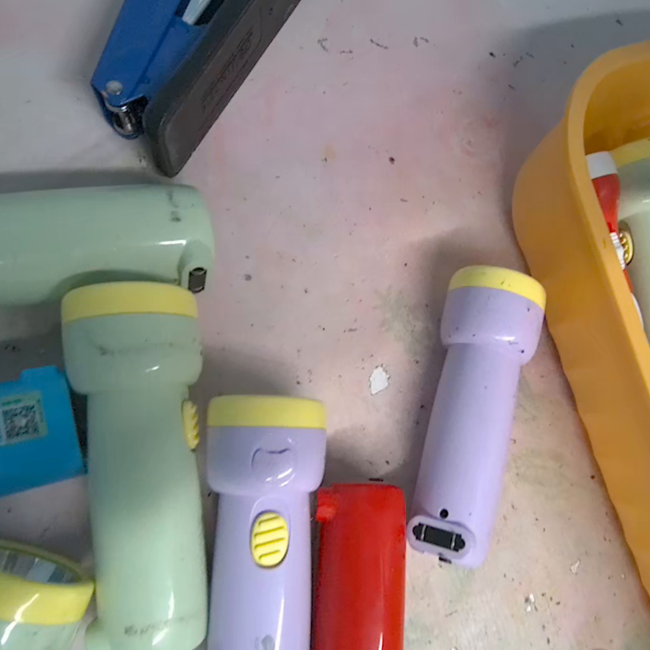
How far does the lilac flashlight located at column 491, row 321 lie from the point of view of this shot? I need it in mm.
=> 231 millimeters.
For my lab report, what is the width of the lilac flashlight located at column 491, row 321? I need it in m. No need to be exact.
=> 0.03 meters.
